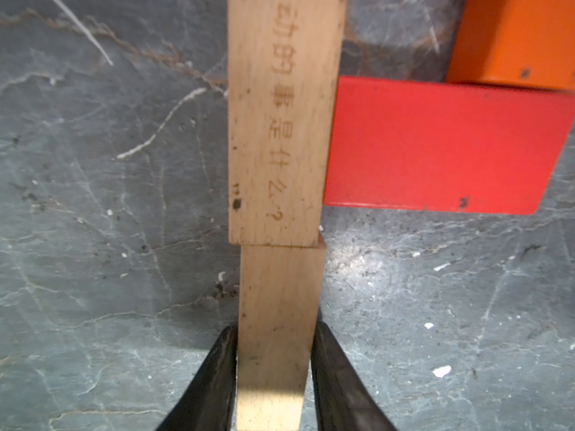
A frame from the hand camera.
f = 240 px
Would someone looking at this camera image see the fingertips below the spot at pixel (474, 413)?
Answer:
No.
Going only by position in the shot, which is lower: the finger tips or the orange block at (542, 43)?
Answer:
The finger tips are lower in the shot.
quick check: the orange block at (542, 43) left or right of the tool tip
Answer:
It's right for the orange block at (542, 43).
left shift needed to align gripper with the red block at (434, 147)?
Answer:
No.
